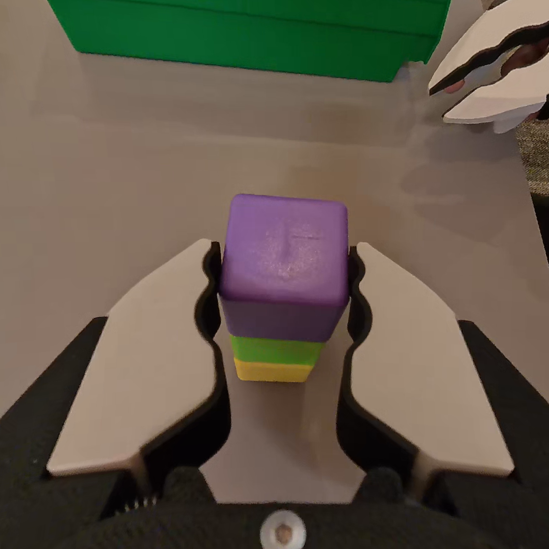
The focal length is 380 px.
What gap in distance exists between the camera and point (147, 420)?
70 mm

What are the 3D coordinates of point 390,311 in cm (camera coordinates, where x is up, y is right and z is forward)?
(-0.9, 2.9, 9.3)

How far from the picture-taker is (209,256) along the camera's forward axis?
11.8cm

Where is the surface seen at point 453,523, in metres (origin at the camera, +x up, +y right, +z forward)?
(-0.033, 0.024, 0.050)

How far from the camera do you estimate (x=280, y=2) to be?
263mm

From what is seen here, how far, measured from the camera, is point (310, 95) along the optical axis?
32.0 centimetres

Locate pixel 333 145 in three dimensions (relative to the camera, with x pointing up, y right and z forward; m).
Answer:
(0.104, 0.049, 0.304)

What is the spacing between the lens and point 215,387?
7.5cm

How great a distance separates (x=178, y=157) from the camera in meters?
0.287

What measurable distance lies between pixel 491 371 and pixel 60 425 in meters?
0.083

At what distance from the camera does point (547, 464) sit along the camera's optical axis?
60mm

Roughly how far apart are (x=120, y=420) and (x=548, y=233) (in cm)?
44.1

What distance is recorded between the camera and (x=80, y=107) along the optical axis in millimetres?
295

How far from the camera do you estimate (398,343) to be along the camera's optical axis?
0.084 meters
